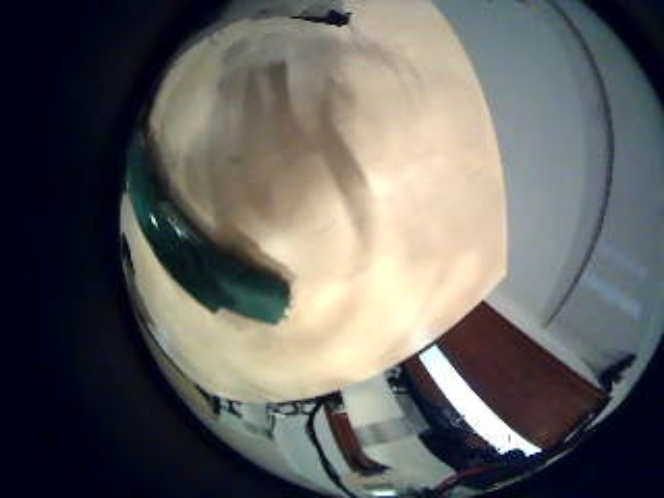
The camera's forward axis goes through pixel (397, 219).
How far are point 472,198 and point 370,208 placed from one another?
0.103 metres

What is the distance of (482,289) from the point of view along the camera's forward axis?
0.217 metres

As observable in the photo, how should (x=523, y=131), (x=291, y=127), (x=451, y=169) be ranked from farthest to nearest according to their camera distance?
(x=523, y=131) → (x=451, y=169) → (x=291, y=127)

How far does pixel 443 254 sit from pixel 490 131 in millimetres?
143

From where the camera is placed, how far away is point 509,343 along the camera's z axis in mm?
880

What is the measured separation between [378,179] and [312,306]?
114mm

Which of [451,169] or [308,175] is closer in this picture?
[308,175]

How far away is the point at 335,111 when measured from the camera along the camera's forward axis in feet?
0.262

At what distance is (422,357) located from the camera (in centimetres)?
117.1

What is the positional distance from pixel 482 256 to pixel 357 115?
20.4 centimetres

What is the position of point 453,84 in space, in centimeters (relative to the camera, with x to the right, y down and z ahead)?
(4.9, -12.1, 10.6)

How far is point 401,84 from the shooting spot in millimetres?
90

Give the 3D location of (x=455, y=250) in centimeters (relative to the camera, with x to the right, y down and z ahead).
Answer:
(6.0, 3.3, 15.7)

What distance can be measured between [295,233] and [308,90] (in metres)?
0.092

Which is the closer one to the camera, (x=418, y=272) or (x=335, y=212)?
(x=335, y=212)

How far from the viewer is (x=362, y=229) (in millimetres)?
109

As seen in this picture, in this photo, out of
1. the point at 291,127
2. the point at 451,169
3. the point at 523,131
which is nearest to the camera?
the point at 291,127

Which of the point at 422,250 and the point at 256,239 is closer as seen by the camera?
the point at 256,239

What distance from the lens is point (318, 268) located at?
0.102 meters

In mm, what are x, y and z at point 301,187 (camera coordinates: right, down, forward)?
(-59, -19, 85)

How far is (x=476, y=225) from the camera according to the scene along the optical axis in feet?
0.531

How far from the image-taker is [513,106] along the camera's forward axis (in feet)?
0.784
